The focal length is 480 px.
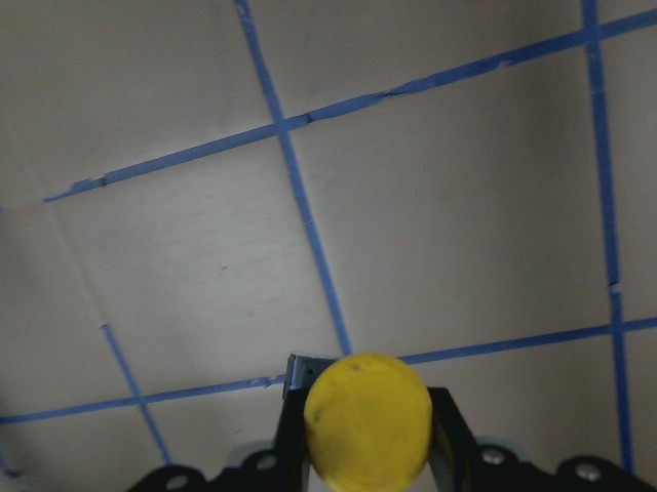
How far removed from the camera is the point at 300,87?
0.383 meters

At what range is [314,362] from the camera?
0.604 ft

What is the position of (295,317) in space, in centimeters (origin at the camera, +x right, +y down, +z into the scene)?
(-3.4, 6.9, 46.2)

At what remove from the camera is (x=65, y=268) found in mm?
487

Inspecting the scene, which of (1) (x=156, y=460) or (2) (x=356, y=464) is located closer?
(2) (x=356, y=464)

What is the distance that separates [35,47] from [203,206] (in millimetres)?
195

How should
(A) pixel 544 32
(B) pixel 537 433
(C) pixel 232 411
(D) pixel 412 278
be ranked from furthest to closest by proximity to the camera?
1. (C) pixel 232 411
2. (B) pixel 537 433
3. (D) pixel 412 278
4. (A) pixel 544 32

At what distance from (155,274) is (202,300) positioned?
0.053 meters

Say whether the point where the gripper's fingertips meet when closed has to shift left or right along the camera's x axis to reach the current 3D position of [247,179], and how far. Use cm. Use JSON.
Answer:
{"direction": "left", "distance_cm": 8.4}

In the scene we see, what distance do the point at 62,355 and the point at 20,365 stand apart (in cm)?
6.3

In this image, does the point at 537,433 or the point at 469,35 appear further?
the point at 537,433

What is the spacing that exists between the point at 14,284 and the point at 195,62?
0.318m

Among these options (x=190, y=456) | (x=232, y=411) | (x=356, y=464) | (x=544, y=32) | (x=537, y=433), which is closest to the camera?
(x=356, y=464)

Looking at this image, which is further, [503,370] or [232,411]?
[232,411]

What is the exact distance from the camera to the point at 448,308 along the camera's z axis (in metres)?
0.431

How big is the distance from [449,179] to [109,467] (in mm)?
532

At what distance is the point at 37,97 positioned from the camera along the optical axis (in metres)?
0.424

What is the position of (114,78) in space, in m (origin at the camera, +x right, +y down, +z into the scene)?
(-0.184, -0.143, 0.406)

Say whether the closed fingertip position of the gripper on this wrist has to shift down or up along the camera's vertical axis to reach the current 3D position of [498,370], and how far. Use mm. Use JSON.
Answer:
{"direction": "down", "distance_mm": 59}

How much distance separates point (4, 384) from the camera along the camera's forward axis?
22.21 inches

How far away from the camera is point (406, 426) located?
130mm

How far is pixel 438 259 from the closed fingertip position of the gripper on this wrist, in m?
0.273

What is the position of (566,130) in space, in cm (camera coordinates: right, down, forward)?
(17.8, -8.8, 36.1)

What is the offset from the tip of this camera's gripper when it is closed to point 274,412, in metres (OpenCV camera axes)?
(-0.072, 0.121, 0.350)

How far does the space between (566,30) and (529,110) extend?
0.058 meters

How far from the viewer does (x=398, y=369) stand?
0.137 m

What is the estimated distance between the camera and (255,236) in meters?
0.437
